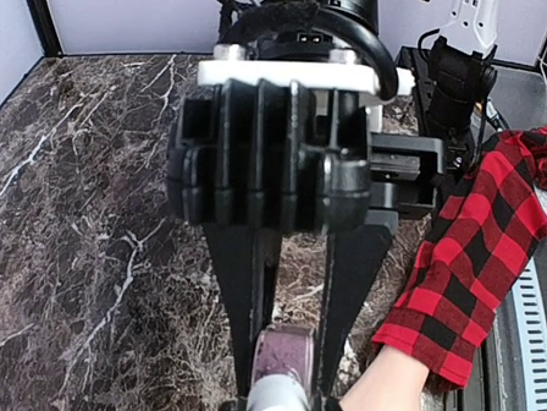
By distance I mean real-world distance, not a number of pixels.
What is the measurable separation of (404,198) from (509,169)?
376mm

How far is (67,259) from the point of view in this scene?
44.2cm

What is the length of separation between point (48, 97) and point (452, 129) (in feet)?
2.145

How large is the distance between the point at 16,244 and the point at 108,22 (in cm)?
51.6

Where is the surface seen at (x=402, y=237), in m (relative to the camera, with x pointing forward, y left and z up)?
(0.455, -0.144, -0.037)

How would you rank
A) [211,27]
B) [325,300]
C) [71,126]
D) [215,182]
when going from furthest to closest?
[211,27] > [71,126] > [325,300] > [215,182]

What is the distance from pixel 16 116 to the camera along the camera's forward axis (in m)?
0.615

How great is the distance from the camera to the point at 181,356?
1.236ft

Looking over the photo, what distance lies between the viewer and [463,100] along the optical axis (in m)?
0.480

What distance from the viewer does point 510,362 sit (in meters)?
0.354

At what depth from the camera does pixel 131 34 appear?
2.529 ft

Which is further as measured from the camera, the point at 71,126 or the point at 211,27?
the point at 211,27

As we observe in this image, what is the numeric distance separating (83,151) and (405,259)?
450 mm

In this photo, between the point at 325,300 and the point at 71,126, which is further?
the point at 71,126

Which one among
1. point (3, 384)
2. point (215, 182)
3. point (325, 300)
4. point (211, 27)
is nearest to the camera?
point (215, 182)

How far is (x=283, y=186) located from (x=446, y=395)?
37.0 centimetres

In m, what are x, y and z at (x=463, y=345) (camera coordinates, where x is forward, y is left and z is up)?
(0.340, -0.172, -0.127)

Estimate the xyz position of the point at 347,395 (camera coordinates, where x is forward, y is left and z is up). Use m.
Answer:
(0.332, -0.063, -0.163)

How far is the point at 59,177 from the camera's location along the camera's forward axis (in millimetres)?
521

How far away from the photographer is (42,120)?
0.603 m

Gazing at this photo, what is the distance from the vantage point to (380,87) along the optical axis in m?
0.086

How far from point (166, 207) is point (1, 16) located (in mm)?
545
